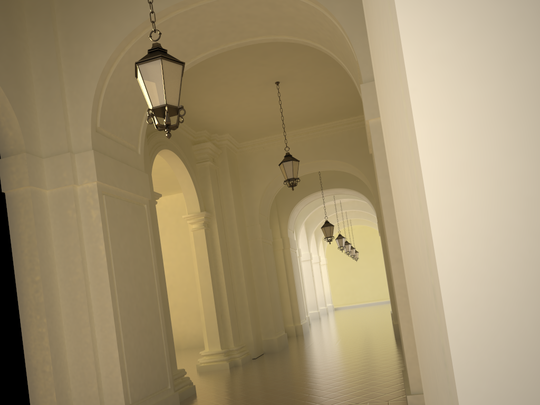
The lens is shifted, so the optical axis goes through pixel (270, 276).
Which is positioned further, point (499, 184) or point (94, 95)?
point (94, 95)

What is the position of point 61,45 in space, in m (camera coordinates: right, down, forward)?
(-2.84, -3.16, 6.32)

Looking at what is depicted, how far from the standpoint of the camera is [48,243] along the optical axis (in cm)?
612

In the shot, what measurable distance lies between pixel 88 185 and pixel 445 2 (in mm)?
6044

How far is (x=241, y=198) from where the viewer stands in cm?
1446

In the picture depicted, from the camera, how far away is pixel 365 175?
13667mm

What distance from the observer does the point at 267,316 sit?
14.4 m

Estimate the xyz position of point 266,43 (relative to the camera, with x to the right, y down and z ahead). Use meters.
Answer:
(-0.07, -4.51, 8.96)

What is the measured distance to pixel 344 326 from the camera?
20.0 metres

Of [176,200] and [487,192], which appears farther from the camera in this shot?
[176,200]

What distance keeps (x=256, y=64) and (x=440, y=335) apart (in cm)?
983

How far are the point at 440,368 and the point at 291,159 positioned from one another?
9.66 meters

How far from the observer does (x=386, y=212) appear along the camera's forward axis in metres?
5.26

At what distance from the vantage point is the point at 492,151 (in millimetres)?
850

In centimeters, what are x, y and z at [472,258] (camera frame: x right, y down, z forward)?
(38, -3, 86)

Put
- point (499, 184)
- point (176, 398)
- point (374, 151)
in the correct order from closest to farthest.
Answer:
point (499, 184) < point (374, 151) < point (176, 398)

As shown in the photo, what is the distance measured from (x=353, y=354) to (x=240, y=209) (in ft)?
18.6

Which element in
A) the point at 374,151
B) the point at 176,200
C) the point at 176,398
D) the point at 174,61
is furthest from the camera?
the point at 176,200

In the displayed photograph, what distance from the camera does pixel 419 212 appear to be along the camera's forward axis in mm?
1047

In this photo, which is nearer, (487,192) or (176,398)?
(487,192)

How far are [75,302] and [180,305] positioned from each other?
13901mm

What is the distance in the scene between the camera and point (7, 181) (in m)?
5.97

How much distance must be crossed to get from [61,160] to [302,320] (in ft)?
46.8
